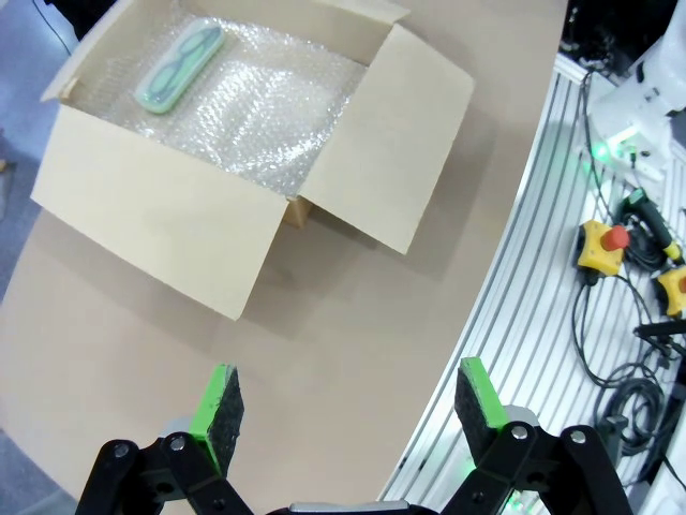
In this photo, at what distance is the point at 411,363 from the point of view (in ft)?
1.437

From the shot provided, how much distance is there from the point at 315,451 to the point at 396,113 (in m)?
0.385

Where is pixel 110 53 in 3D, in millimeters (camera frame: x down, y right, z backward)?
(-306, -328, -395)

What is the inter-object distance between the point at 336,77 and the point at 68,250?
0.439 meters

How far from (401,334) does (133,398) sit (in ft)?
1.113

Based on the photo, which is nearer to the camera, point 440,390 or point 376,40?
point 376,40

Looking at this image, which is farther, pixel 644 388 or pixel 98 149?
pixel 644 388

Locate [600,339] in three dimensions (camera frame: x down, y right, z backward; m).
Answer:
(0.119, 0.475, -0.625)

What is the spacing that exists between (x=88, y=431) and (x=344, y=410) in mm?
341

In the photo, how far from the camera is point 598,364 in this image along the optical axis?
617 mm

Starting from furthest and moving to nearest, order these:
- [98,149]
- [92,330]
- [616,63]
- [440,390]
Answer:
[616,63]
[440,390]
[92,330]
[98,149]

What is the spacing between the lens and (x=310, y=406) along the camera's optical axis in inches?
16.68

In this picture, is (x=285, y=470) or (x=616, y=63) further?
(x=616, y=63)

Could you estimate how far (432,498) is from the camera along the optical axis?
564mm

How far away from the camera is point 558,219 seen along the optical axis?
0.660m

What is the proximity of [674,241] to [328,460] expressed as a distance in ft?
2.717

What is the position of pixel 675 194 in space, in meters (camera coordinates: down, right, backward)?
(-0.209, 0.825, -0.719)

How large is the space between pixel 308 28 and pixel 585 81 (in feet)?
2.195

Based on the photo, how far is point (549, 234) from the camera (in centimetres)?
65.3

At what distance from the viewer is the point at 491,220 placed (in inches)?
18.64

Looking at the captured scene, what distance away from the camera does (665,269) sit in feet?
2.183

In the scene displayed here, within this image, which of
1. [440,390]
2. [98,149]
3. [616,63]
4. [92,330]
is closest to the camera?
[98,149]

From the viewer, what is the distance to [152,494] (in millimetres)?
92
